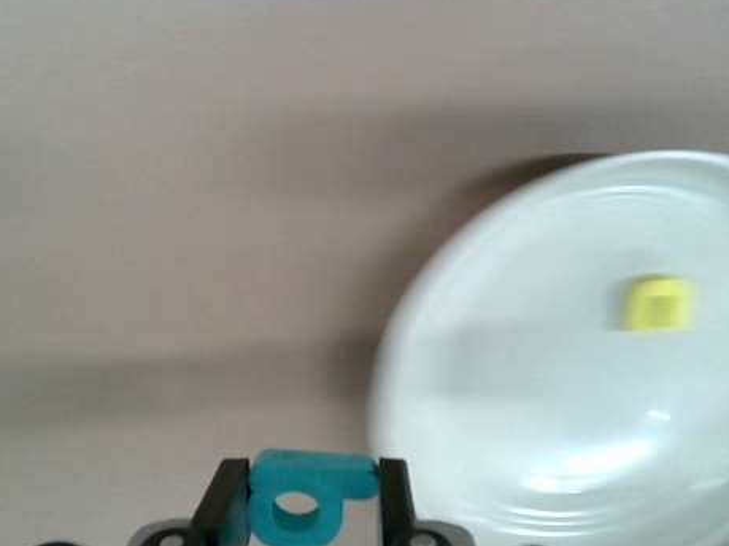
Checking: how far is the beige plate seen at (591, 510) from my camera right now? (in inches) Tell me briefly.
The beige plate seen at (591, 510) lies at roughly 11.3 inches from the camera.
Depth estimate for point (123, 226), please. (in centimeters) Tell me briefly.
From the lens, point (123, 226) is about 22.6 centimeters away.
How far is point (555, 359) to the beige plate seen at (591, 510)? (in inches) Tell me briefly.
Measured in 3D, the distance from point (555, 359) to the beige plate seen at (591, 510) is 3.3 inches.
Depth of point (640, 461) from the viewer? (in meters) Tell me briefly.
In camera coordinates, point (640, 461) has a depth of 0.285 meters.
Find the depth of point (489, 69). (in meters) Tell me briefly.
Measured from the camera, point (489, 69) is 0.220 meters away.
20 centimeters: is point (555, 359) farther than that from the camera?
Yes
